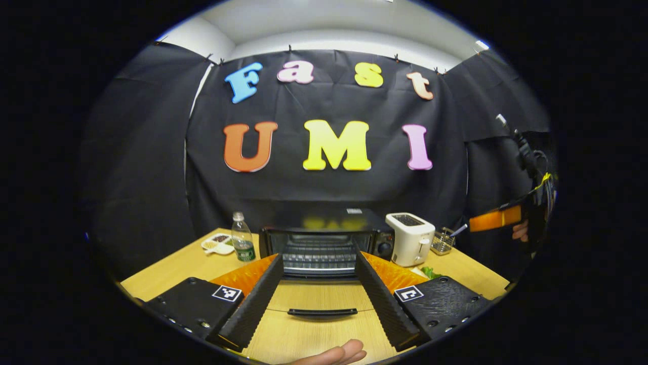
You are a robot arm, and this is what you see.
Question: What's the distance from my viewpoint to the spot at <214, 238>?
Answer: The camera is 55.7cm from the spot at <214, 238>.

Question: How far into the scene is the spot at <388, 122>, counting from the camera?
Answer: I'd estimate 78.0cm.

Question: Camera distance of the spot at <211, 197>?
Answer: 75.0cm from the camera.

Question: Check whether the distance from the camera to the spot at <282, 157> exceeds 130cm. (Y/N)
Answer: N

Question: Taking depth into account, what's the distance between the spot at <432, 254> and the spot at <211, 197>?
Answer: Looks like 108.0cm.

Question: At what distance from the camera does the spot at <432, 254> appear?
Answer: About 43.1cm.

